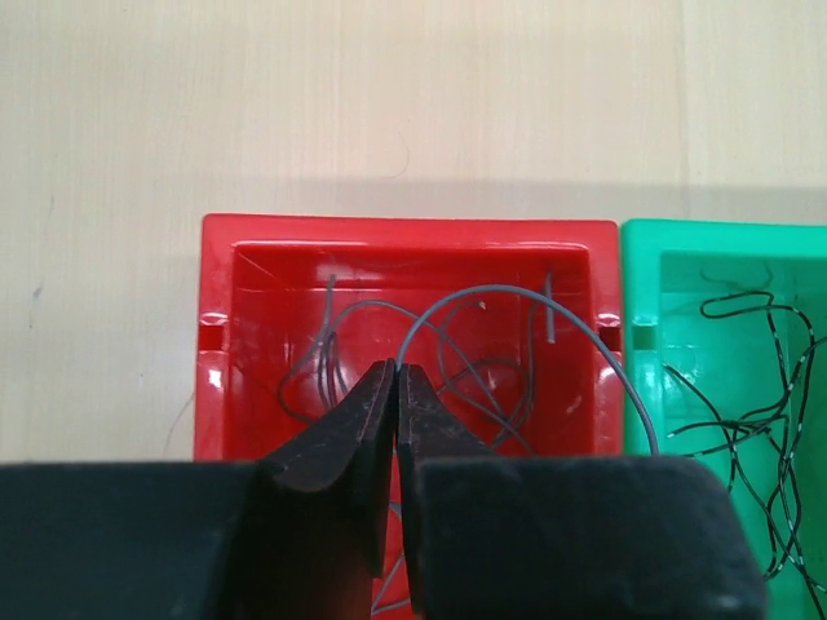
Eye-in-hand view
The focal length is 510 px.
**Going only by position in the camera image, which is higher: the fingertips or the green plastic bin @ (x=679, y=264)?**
The green plastic bin @ (x=679, y=264)

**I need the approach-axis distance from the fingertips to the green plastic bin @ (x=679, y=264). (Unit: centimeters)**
3.2 cm

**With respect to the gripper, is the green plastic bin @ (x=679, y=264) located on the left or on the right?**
Right

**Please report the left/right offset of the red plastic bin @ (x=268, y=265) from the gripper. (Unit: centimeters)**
Left 4.2 cm

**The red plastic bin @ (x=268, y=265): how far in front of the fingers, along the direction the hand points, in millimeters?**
33 mm

